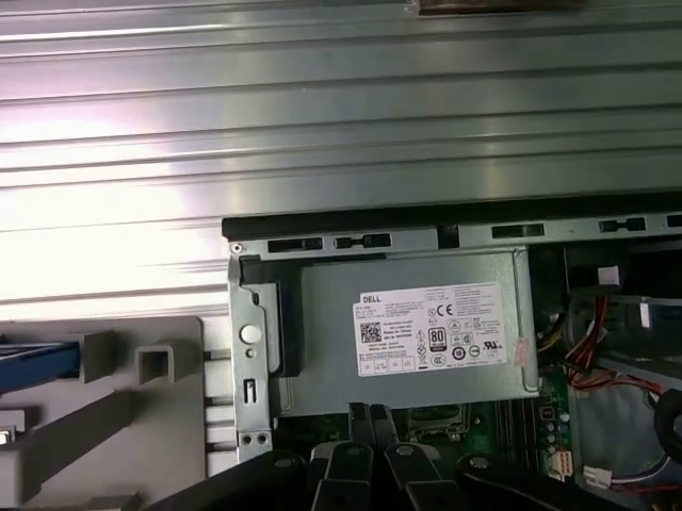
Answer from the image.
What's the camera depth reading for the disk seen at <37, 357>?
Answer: 284mm
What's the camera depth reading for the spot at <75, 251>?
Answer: 371mm
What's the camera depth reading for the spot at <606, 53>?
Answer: 393mm
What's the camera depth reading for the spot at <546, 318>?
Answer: 315mm
